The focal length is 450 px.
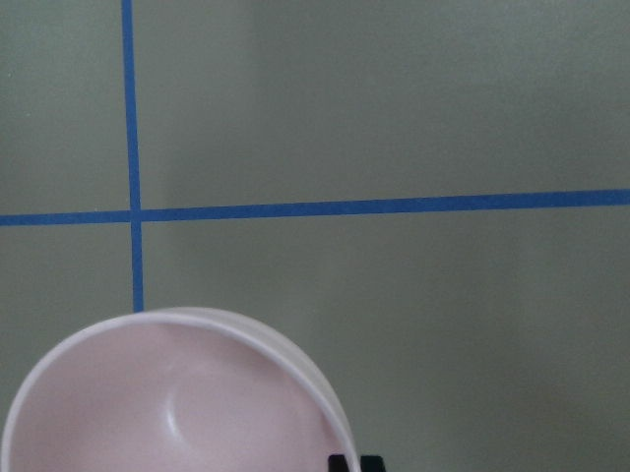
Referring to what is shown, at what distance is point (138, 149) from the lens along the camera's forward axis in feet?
1.229

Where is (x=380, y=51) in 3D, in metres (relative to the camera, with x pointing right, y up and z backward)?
(0.046, 0.129, -0.319)

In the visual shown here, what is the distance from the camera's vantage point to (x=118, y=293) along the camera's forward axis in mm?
382

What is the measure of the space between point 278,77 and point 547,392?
28.8 cm

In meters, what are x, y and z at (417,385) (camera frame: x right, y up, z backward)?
(0.071, -0.106, -0.316)

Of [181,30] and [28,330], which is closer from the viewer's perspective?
[181,30]

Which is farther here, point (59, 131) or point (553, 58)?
point (59, 131)

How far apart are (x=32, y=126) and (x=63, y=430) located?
318mm

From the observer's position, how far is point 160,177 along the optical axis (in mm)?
369

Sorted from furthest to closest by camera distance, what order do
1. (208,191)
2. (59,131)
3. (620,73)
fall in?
1. (59,131)
2. (208,191)
3. (620,73)

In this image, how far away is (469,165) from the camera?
30.4cm

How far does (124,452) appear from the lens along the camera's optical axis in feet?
0.647

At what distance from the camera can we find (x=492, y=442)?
303 millimetres

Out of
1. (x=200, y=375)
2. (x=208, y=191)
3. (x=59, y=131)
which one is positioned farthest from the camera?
(x=59, y=131)

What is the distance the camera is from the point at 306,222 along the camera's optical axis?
33.6 centimetres

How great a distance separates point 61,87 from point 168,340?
0.997 ft

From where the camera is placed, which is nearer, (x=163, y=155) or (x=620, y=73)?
(x=620, y=73)

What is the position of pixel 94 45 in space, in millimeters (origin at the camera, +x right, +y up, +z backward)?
(-188, 161, -385)

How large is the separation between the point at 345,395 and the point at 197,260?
0.505 feet

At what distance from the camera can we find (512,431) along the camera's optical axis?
0.300m

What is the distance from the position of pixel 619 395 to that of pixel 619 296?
0.062 meters

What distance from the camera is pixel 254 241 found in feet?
1.141

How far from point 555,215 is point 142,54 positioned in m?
0.336
